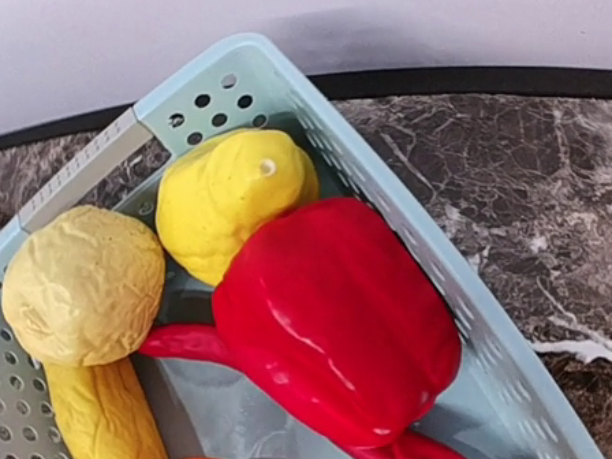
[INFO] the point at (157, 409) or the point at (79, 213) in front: the point at (79, 213)
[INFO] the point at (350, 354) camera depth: 5.7 inches
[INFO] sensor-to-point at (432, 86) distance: 10.2 inches
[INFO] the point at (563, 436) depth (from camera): 4.1 inches
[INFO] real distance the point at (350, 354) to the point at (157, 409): 5.3 inches
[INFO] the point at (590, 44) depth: 8.5 inches
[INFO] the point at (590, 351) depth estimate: 6.8 inches
